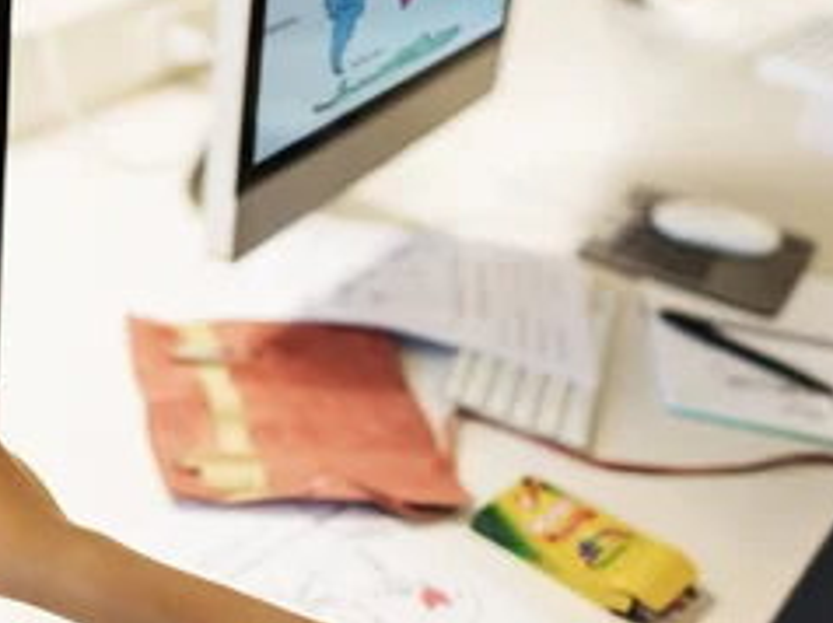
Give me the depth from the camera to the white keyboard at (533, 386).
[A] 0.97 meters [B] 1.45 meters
[B]
